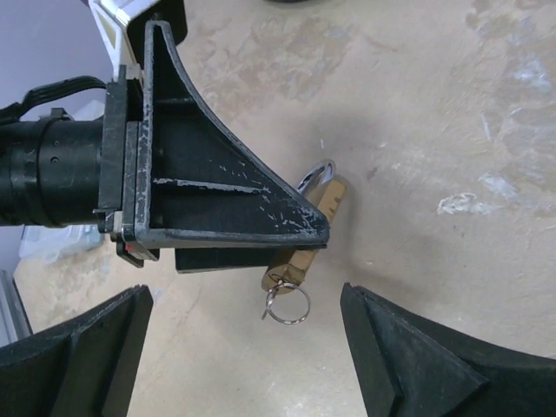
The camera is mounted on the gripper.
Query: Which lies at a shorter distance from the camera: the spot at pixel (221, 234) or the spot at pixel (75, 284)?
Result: The spot at pixel (221, 234).
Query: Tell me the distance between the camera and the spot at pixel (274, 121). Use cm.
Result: Approximately 34.8 centimetres.
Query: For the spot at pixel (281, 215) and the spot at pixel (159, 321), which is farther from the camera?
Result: The spot at pixel (159, 321).
